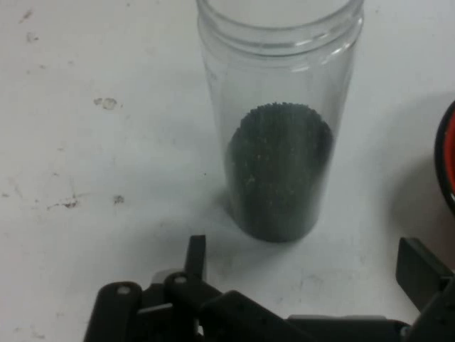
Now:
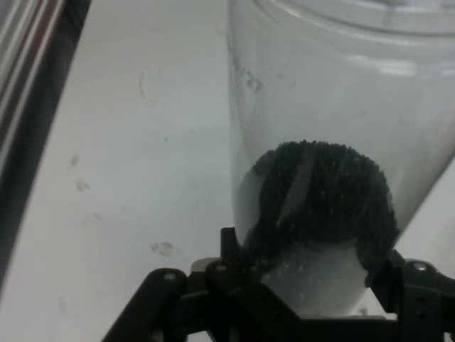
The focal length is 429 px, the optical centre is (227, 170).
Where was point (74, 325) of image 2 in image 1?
[1, 163]
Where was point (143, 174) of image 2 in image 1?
[98, 35]
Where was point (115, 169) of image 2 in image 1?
[69, 27]
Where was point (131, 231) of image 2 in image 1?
[77, 85]
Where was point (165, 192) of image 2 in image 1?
[118, 53]
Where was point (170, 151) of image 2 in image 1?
[130, 16]
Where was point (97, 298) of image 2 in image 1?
[30, 141]
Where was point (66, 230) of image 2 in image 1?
[7, 77]
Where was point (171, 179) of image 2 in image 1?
[127, 42]
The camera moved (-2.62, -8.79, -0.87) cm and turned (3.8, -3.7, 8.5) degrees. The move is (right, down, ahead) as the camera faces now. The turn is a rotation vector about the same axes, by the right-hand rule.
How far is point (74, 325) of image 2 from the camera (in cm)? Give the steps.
Same point in image 1: (1, 163)
Lens distortion: small
Corrected for the turn = (1, 163) rotated by (-3.8, 3.7, -8.5) degrees = (38, 222)
Shift in y = 222 - 325 = -103 px
Pixels from centre = 222 - 170 = 52 px
Depth = (focal length * move down - pixels from centre * move ahead) / shift = (429 * (-8.79) - 52 * (-0.87)) / (-103) = (-3770.91 - (-45.24)) / (-103) = -3725.67 / (-103) = 36.2 cm
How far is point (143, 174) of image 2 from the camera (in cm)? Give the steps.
Same point in image 1: (98, 35)
Lens distortion: small
Corrected for the turn = (98, 35) rotated by (-3.8, 3.7, -8.5) degrees = (114, 85)
Shift in y = 85 - 174 = -89 px
Pixels from centre = 85 - 170 = -85 px
Depth = (focal length * move down - pixels from centre * move ahead) / shift = (429 * (-8.79) - (-85) * (-0.87)) / (-89) = (-3770.91 - 73.95) / (-89) = -3844.86 / (-89) = 43.2 cm
